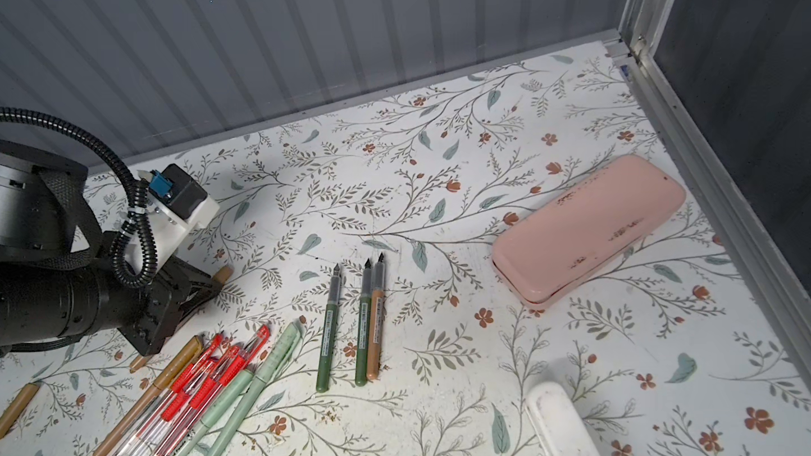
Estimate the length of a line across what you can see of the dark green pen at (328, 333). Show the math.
True size ≈ 12.3 cm
Opposite edges: (322, 391), (337, 263)
Size in pixels = √((337 - 322)² + (391 - 263)²) = 129 px
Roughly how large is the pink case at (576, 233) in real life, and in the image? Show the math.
True size ≈ 16.7 cm
Opposite edges: (506, 282), (664, 173)
Size in pixels = √((664 - 506)² + (282 - 173)²) = 192 px
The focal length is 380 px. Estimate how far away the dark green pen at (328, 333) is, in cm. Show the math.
Depth = focal length · true size / size in pixels = 380 · 12.3 / 129 = 36.2 cm
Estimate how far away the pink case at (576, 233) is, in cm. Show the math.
Depth = focal length · true size / size in pixels = 380 · 16.7 / 192 = 33.1 cm
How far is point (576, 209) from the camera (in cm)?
33.8
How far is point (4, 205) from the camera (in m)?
0.224
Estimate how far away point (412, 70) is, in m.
0.534
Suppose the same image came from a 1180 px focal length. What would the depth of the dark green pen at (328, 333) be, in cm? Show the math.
Depth = focal length · true size / size in pixels = 1180 · 12.3 / 129 = 112.5 cm
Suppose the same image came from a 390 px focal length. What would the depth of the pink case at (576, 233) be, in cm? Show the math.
Depth = focal length · true size / size in pixels = 390 · 16.7 / 192 = 33.9 cm
